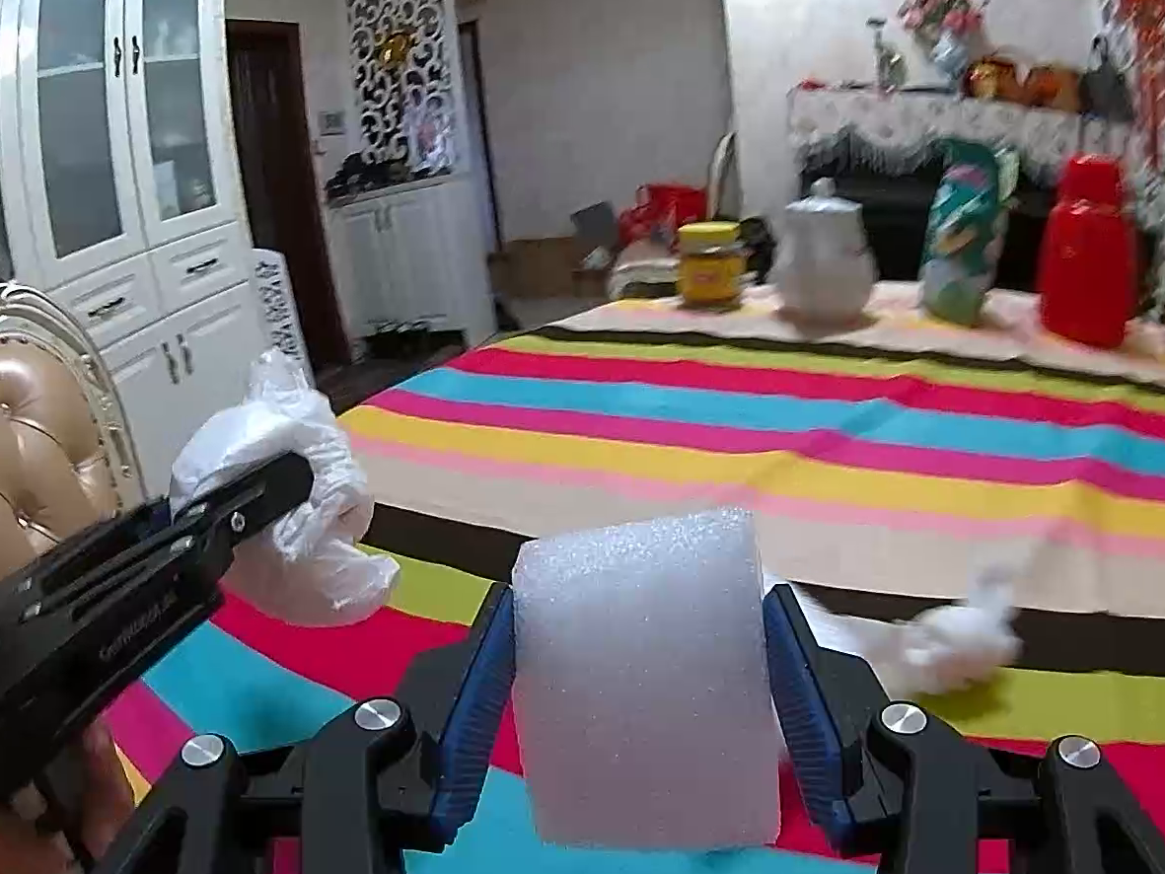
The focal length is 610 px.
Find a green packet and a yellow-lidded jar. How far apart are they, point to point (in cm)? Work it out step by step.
Green packet: at (961, 234), depth ≈ 64.2 cm
Yellow-lidded jar: at (713, 262), depth ≈ 75.8 cm
Offset in the image plane ≈ 30.2 cm
Depth offset = 75.8 - 64.2 = 11.6 cm
Distance = √(offset in the image plane² + depth offset²) = √(30.2² + 11.6²) = 32.4 cm
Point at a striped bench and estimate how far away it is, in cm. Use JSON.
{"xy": [930, 431], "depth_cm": 45.1}
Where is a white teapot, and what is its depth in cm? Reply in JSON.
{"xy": [824, 254], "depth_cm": 64.8}
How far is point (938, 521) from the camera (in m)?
0.350
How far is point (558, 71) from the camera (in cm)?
342.8
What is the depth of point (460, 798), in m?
0.072
